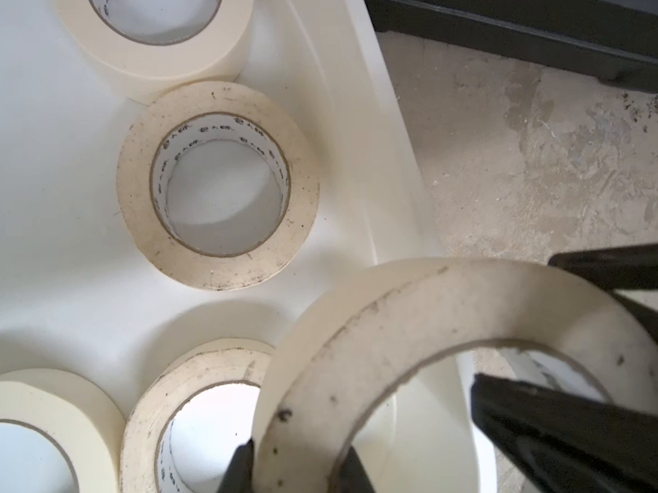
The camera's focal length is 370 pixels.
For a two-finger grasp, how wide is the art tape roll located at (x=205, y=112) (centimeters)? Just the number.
11.3
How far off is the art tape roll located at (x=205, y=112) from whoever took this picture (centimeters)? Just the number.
21.5
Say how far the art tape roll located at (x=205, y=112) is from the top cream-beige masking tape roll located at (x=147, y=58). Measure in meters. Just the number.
0.044
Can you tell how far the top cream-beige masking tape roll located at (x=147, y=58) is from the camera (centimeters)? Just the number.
21.3
